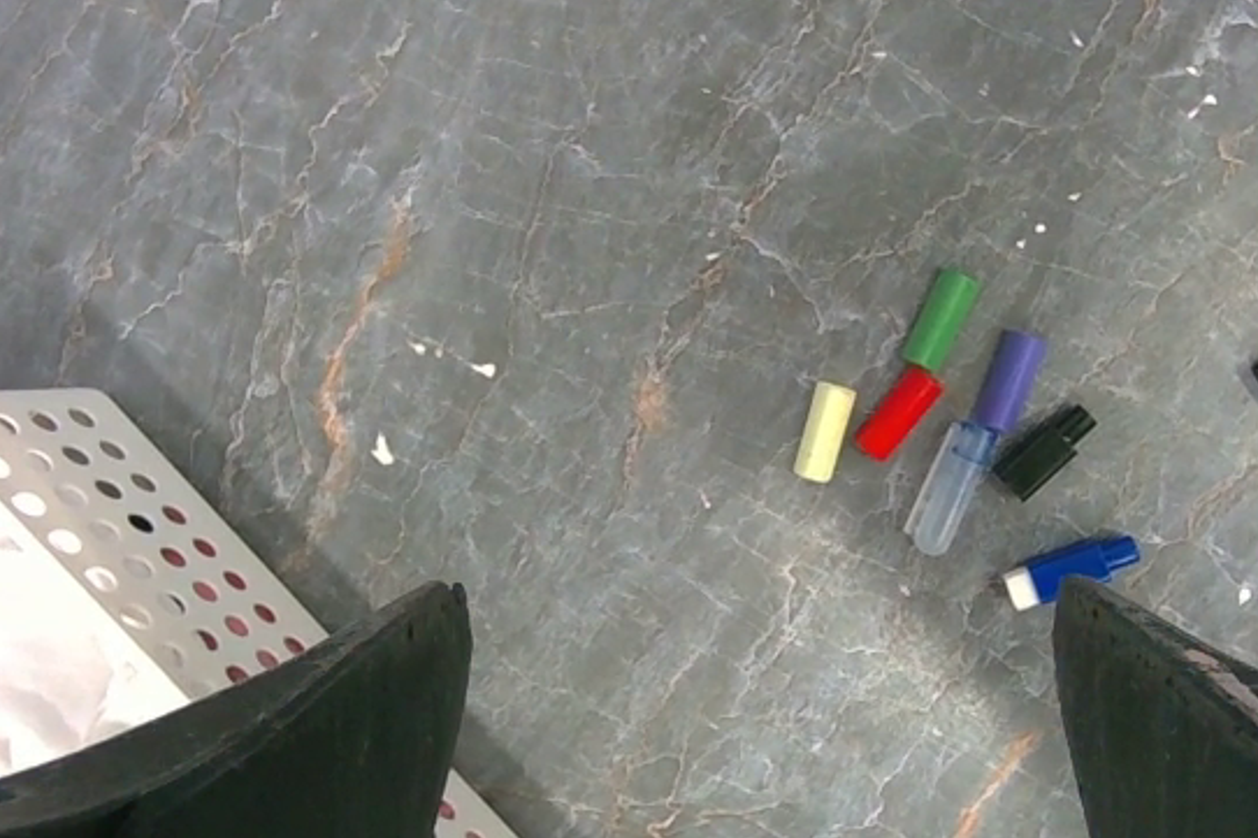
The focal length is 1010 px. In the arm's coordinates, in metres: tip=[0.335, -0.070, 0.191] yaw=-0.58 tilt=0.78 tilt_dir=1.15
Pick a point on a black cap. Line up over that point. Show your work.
Black cap: pixel (1038, 453)
Going straight down, the gripper lands at: (847, 468)
Error right in the picture ≈ 0.060 m
Error up in the picture ≈ 0.006 m
Picture right, in the arm's axes = (cos(yaw), sin(yaw)) = (cos(-0.58), sin(-0.58)) = (0.836, -0.548)
Picture up, in the arm's axes = (-sin(yaw), cos(yaw)) = (0.548, 0.836)
Move = error right * picture right + error up * picture up = 0.060 * (0.836, -0.548) + 0.006 * (0.548, 0.836) = (0.053, -0.028) m
New position = tip + move = (0.335, -0.070) + (0.053, -0.028) = (0.388, -0.098) m
Length of the move = sqrt(0.053^2 + (-0.028)^2) = 0.060 m
Lined up before the move (within 0.02 m)? 0.060 >= 0.02, so no
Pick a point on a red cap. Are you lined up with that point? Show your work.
Red cap: pixel (908, 400)
Going straight down, the gripper lands at: (847, 468)
Error right in the picture ≈ 0.020 m
Error up in the picture ≈ 0.023 m
Picture right, in the arm's axes = (cos(yaw), sin(yaw)) = (cos(-0.58), sin(-0.58)) = (0.836, -0.548)
Picture up, in the arm's axes = (-sin(yaw), cos(yaw)) = (0.548, 0.836)
Move = error right * picture right + error up * picture up = 0.020 * (0.836, -0.548) + 0.023 * (0.548, 0.836) = (0.029, 0.008) m
New position = tip + move = (0.335, -0.070) + (0.029, 0.008) = (0.364, -0.062) m
Length of the move = sqrt(0.029^2 + 0.008^2) = 0.030 m
Lined up (within 0.02 m)? 0.030 >= 0.02, so no
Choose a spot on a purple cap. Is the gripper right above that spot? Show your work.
Purple cap: pixel (1017, 356)
Going straight down, the gripper lands at: (847, 468)
Error right in the picture ≈ 0.053 m
Error up in the picture ≈ 0.036 m
Picture right, in the arm's axes = (cos(yaw), sin(yaw)) = (cos(-0.58), sin(-0.58)) = (0.836, -0.548)
Picture up, in the arm's axes = (-sin(yaw), cos(yaw)) = (0.548, 0.836)
Move = error right * picture right + error up * picture up = 0.053 * (0.836, -0.548) + 0.036 * (0.548, 0.836) = (0.064, 0.001) m
New position = tip + move = (0.335, -0.070) + (0.064, 0.001) = (0.399, -0.069) m
Length of the move = sqrt(0.064^2 + 0.001^2) = 0.064 m
Lined up (within 0.02 m)? 0.064 >= 0.02, so no
